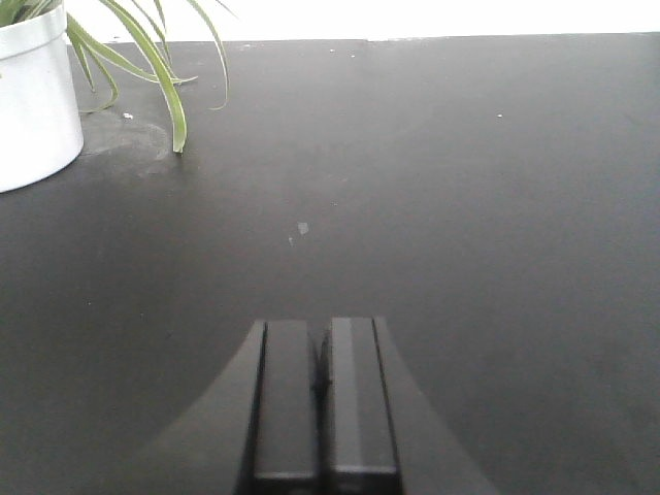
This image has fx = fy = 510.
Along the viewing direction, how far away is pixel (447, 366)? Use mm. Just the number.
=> 271
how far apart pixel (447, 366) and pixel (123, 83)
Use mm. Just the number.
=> 548
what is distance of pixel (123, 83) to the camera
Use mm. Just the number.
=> 638
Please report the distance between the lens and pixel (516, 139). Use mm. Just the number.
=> 480
